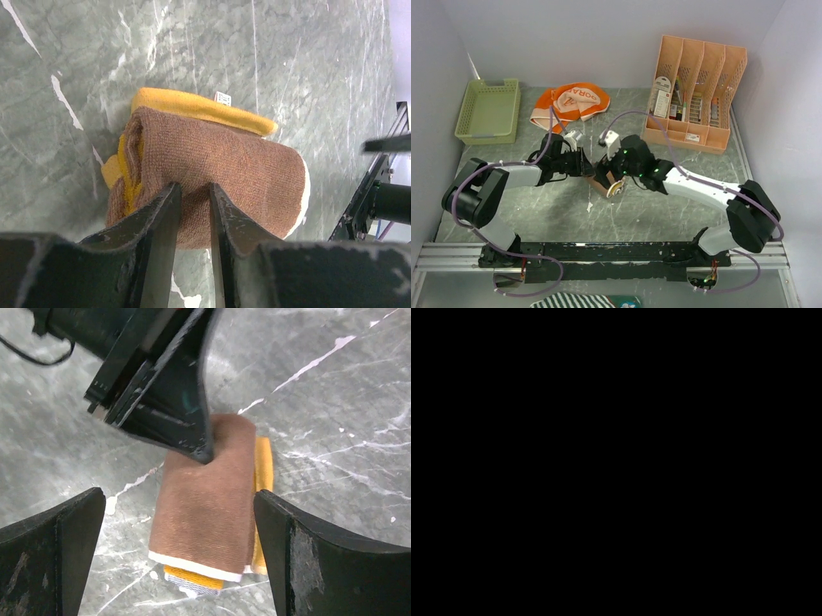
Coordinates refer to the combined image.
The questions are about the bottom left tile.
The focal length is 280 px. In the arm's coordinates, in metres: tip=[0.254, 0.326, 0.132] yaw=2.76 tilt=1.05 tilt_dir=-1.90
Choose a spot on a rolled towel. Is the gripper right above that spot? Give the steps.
Rolled towel: pixel (204, 500)
Where the gripper would land: (189, 500)
Error right in the image ≈ 0.011 m
Error up in the image ≈ 0.000 m
Image right, in the arm's axes = (cos(yaw), sin(yaw)) = (cos(2.76), sin(2.76)) = (-0.928, 0.372)
Image up, in the arm's axes = (-sin(yaw), cos(yaw)) = (-0.372, -0.928)
Move = error right × image right + error up × image up = 0.011 × (-0.928, 0.372) + 0.000 × (-0.372, -0.928) = (-0.010, 0.004) m
New position = tip + move = (0.254, 0.326) + (-0.010, 0.004) = (0.244, 0.330) m
Length of the move = √((-0.010)² + 0.004²) = 0.011 m
Lined up (within 0.02 m)? 0.011 < 0.02, so yes
